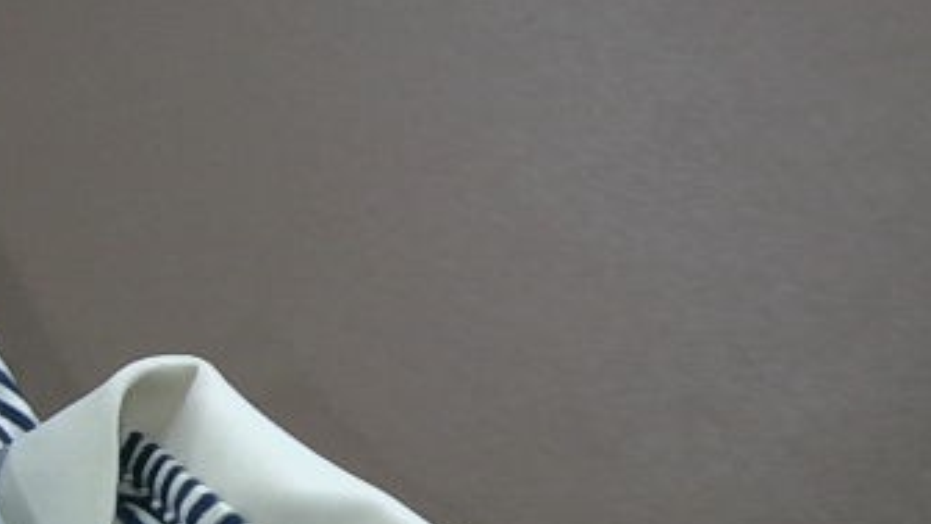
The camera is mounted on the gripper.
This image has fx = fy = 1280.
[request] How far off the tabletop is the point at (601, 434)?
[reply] 0.0 cm
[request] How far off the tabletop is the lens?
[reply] 21.8 cm
